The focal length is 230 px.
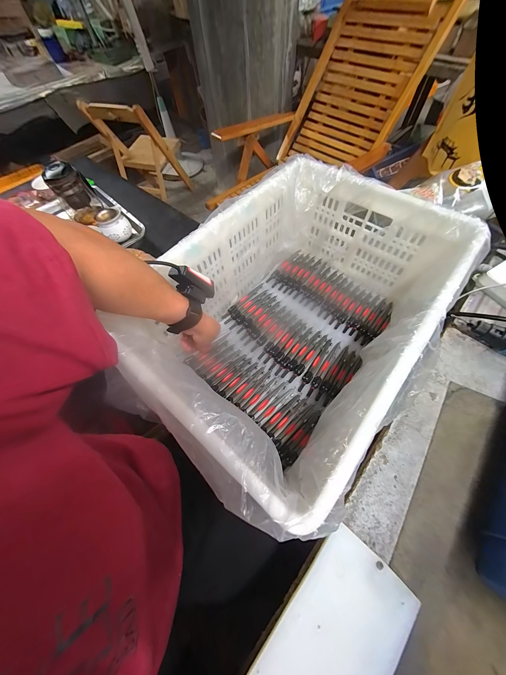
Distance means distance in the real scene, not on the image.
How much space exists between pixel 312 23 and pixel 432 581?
1925mm

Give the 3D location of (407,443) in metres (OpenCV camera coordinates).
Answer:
(0.197, 0.135, 0.296)

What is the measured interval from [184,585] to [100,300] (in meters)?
0.430

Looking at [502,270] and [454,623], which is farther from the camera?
[502,270]

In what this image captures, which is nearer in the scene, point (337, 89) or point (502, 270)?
point (502, 270)

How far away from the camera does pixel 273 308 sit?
0.521 m

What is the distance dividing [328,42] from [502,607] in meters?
1.653

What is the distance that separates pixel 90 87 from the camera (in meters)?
1.345

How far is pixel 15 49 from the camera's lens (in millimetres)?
1479

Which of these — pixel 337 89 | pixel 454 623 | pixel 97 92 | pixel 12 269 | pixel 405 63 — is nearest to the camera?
pixel 12 269

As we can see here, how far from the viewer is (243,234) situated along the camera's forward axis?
0.437 meters

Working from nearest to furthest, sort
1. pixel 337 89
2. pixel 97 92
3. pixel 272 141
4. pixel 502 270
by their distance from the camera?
pixel 502 270 < pixel 337 89 < pixel 272 141 < pixel 97 92

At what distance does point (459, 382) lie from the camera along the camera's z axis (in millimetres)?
330

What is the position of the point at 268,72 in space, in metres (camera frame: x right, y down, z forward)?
(0.068, -1.160, 1.024)

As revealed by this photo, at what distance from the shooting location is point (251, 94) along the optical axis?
3.520 ft

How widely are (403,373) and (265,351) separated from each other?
0.859 feet

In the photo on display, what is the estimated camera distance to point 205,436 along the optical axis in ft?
0.716

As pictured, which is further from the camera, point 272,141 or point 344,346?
point 272,141

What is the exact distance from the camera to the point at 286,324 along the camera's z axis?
49.9 centimetres

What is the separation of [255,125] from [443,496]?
1.315 metres

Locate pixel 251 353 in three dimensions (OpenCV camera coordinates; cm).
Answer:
(-0.3, 3.2, 47.3)

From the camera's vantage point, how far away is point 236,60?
0.971 m

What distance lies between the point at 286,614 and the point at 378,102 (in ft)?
4.932
